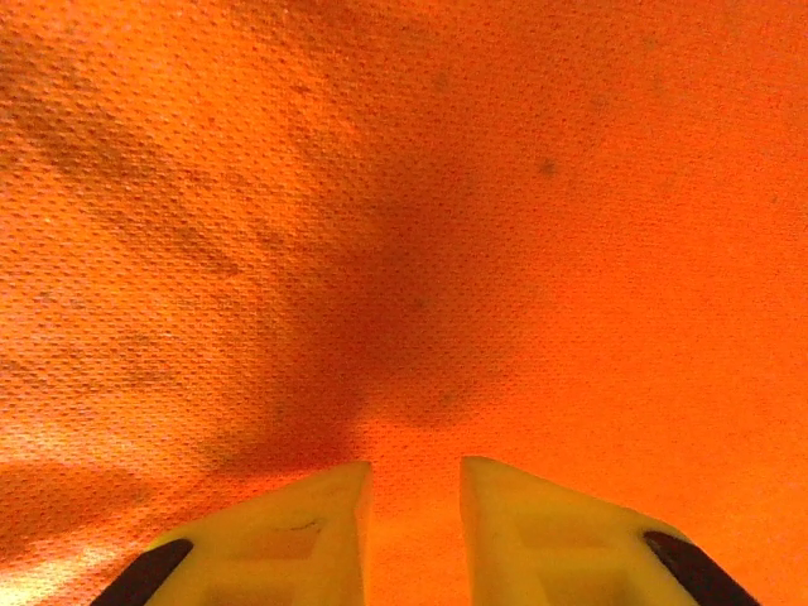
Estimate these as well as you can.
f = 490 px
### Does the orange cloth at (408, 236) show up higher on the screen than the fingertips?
yes

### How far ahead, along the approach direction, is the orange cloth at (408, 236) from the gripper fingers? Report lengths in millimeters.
14 millimeters

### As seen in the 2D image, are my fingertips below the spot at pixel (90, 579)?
no

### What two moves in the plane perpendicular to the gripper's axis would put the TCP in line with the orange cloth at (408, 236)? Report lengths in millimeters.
2 millimeters left; 45 millimeters up

